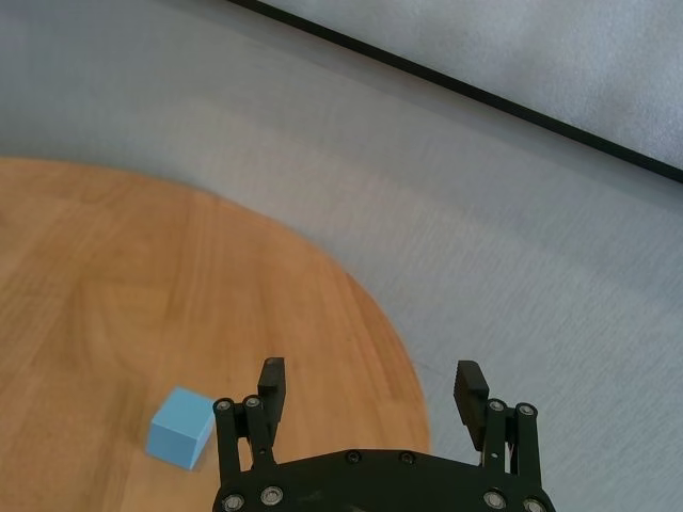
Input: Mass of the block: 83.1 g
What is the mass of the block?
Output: The block's mass is 83.1 g.
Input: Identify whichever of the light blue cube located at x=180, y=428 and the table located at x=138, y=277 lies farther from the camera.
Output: table
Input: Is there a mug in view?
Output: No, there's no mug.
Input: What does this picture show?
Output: A black gripper is held above a rounded wooden surface with a light blue block on it, with a grey surface beyond.
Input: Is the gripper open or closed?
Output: The gripper is open.
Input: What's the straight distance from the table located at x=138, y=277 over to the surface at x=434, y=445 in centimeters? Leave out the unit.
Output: 50.4
